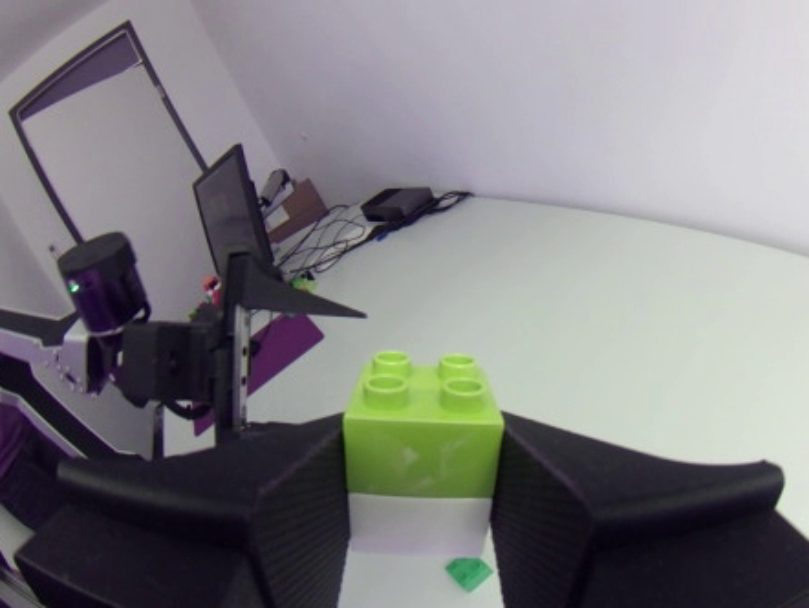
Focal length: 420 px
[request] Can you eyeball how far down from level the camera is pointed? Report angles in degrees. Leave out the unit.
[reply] 29
